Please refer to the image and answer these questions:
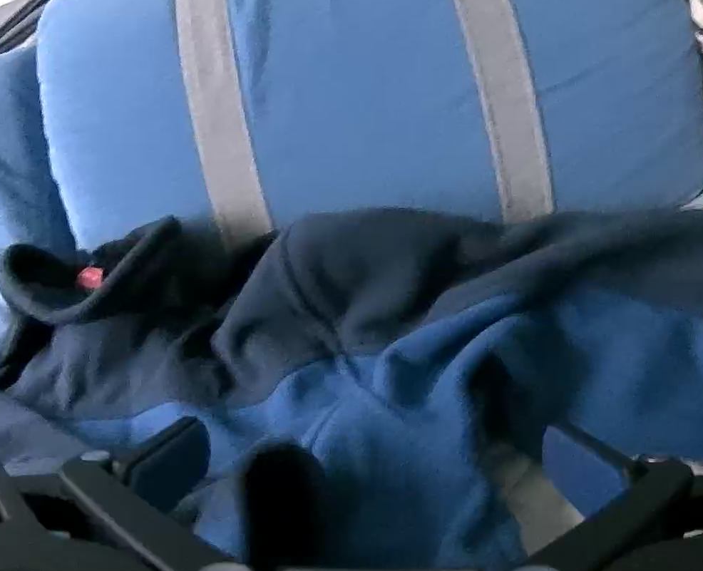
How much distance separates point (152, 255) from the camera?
350 millimetres

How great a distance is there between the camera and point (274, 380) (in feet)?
1.101

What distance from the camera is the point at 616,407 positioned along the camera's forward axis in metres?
0.238

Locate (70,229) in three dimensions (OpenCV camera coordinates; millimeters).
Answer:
(-271, -55, 452)

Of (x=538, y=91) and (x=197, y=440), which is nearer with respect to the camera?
(x=197, y=440)

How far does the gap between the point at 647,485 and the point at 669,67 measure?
1.323 feet

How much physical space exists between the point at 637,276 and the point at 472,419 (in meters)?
0.148

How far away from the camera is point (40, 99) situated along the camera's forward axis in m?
0.419

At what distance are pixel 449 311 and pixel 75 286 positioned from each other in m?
0.302

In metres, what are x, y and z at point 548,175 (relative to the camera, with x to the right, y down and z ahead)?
(0.152, -0.086, 0.381)

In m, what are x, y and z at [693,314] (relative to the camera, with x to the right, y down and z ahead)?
(0.203, 0.016, 0.265)

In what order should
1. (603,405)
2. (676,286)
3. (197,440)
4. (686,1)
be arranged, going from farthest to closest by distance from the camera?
1. (686,1)
2. (676,286)
3. (603,405)
4. (197,440)

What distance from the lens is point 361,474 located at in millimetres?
235

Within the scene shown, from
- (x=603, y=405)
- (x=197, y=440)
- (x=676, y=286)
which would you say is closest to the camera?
(x=197, y=440)

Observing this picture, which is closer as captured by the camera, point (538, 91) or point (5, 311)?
point (538, 91)

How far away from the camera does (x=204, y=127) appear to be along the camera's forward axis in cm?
39.0

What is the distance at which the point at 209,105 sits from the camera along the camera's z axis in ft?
1.261

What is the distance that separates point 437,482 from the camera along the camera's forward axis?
22.1cm

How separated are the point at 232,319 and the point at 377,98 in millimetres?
190

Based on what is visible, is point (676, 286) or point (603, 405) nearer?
point (603, 405)

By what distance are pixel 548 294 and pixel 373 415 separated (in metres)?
0.125

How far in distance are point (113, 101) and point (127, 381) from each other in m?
0.232

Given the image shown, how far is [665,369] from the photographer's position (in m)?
0.246
